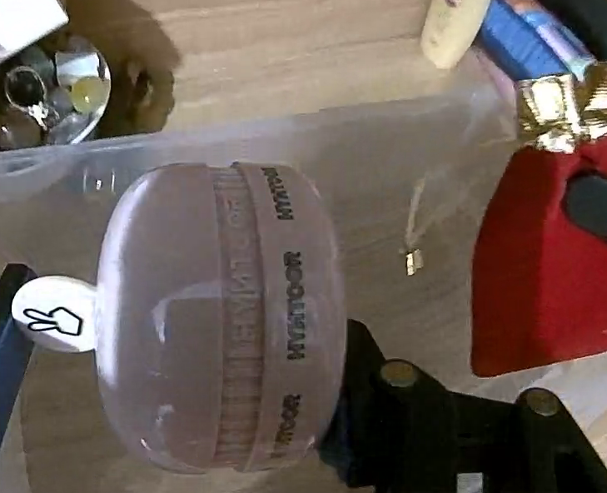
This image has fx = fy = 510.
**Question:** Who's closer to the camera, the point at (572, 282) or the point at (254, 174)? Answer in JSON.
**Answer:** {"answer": "point at (254, 174)"}

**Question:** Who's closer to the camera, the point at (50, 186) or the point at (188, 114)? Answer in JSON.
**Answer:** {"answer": "point at (50, 186)"}

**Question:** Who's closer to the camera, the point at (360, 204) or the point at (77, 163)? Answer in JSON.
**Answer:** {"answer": "point at (77, 163)"}

